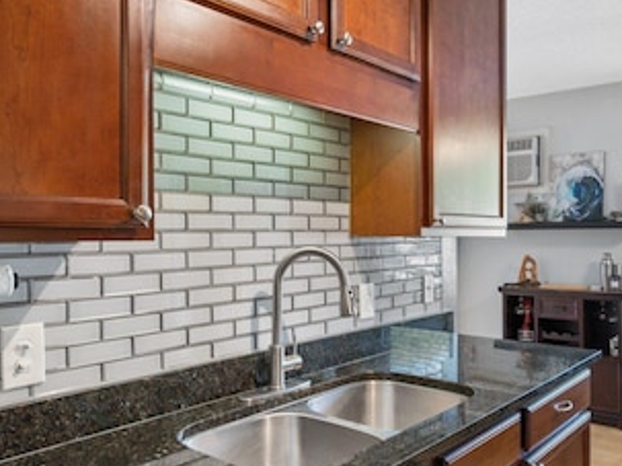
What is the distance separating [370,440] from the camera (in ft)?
4.55

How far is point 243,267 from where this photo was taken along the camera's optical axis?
1731 millimetres

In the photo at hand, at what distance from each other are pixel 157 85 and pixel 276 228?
537 mm

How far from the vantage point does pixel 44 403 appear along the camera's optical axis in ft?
4.21

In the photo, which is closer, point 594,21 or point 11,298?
point 11,298

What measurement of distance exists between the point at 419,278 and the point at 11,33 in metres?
1.75

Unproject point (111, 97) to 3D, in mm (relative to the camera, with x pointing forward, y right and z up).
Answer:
(1060, -327, 225)

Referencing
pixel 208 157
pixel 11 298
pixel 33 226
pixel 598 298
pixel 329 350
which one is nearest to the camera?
pixel 33 226

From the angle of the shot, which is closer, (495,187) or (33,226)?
(33,226)

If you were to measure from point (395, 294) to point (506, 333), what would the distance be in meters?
2.51

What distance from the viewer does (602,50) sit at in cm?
346

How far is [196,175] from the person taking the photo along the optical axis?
5.33 feet

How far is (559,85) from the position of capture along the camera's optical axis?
435cm

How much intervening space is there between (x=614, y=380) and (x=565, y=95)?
2.14 metres

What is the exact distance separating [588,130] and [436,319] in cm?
270

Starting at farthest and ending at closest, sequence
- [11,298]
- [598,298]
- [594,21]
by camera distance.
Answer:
[598,298] → [594,21] → [11,298]

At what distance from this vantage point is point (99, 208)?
105 centimetres

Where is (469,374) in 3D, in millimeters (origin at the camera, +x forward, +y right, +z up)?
(1756, 472, -421)

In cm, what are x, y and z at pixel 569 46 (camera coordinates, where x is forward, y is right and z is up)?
(340, 151, 108)

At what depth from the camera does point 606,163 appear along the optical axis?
427 cm

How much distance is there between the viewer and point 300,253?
5.38 feet

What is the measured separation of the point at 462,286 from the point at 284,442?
12.8ft

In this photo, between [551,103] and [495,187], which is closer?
[495,187]
